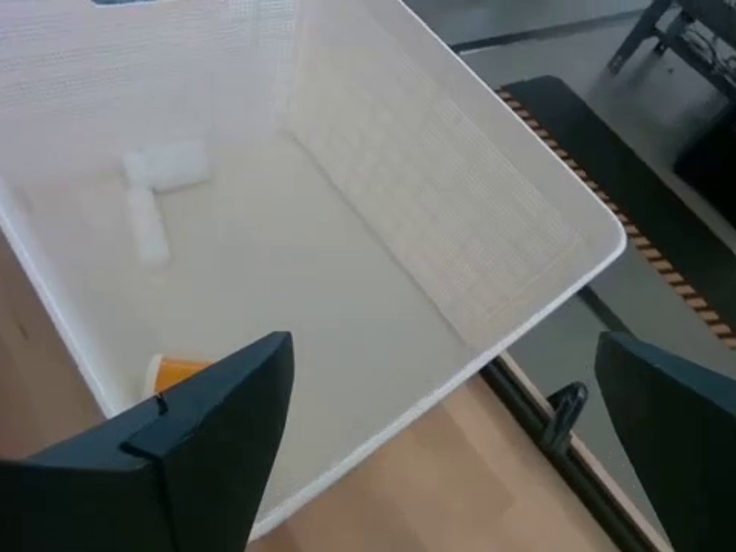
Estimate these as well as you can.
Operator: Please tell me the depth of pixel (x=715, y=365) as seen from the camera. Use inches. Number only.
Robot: 67.2
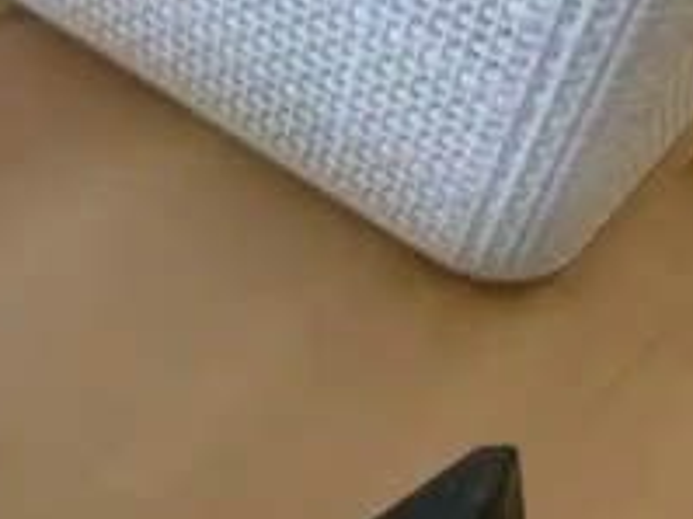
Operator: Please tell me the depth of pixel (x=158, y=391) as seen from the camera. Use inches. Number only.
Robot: 7.9
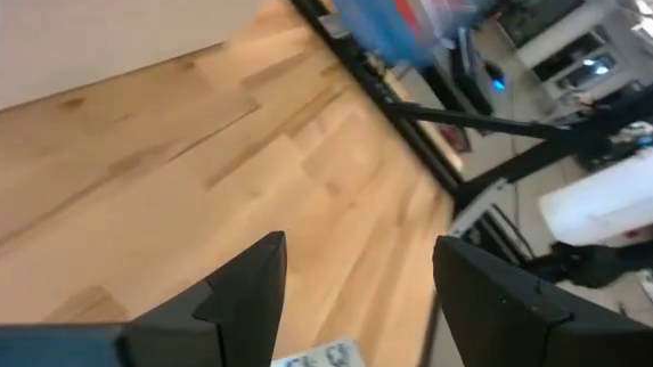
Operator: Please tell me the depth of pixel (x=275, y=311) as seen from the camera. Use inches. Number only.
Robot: 3.6
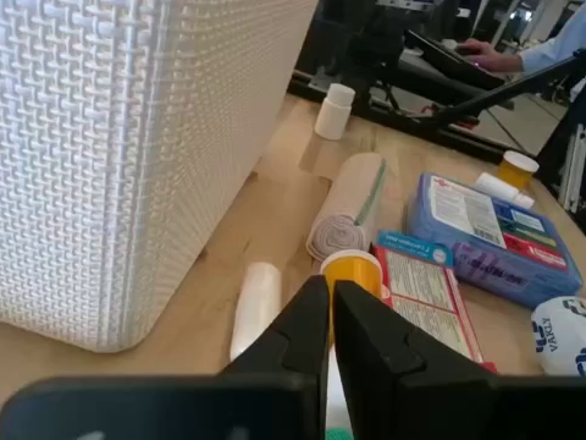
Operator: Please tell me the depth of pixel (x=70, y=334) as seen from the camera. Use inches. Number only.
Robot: 7.7
